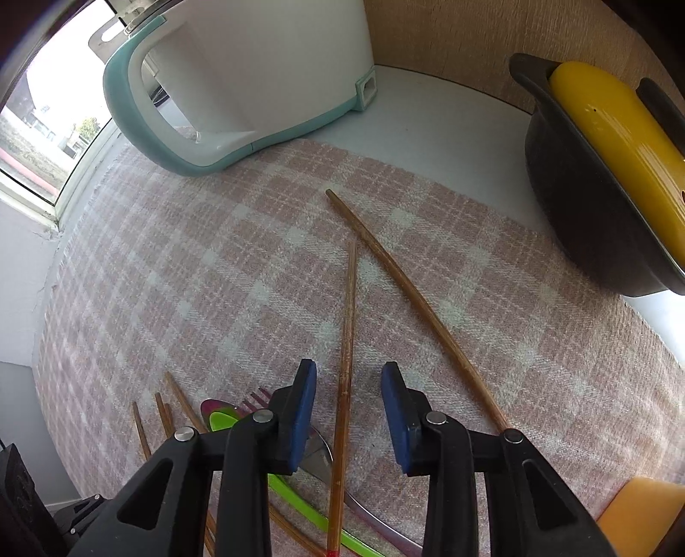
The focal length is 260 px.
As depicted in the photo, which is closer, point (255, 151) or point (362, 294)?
point (362, 294)

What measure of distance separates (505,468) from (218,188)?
231 millimetres

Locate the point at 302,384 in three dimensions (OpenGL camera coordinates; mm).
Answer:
(-18, -36, -105)

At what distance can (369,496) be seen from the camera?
113mm

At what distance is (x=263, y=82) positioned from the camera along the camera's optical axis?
0.117m

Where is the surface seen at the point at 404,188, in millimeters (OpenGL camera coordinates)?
(37, 67, -149)

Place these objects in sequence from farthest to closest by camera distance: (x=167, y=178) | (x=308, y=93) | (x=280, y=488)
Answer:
1. (x=167, y=178)
2. (x=308, y=93)
3. (x=280, y=488)

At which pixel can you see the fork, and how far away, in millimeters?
(254, 396), 132 millimeters

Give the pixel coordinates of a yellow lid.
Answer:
(612, 132)

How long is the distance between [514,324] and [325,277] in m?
0.108

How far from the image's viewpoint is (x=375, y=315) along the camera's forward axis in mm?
135

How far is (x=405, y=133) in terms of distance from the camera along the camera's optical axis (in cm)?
16.3

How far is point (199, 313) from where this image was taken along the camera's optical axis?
0.154 m

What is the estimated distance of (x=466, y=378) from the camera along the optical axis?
4.64 inches

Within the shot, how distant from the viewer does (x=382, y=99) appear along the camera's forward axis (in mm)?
177

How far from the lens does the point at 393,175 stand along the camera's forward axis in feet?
0.500

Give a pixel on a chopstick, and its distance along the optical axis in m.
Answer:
[347, 321], 0.136 m

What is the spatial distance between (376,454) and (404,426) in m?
0.061

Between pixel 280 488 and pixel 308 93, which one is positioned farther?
pixel 308 93

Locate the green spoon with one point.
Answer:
(221, 422)

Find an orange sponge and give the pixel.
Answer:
(642, 509)

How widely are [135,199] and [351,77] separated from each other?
242 mm
